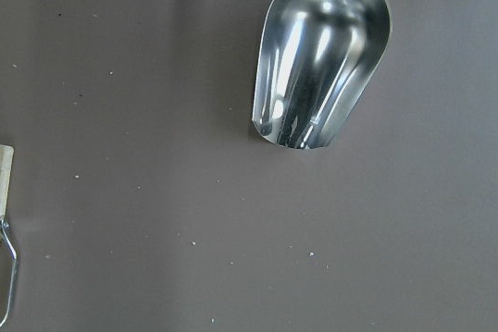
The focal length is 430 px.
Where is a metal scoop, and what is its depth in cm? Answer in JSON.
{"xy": [327, 30], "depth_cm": 34.8}
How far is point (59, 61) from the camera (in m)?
0.378
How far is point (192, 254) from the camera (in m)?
0.375
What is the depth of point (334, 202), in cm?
37.4
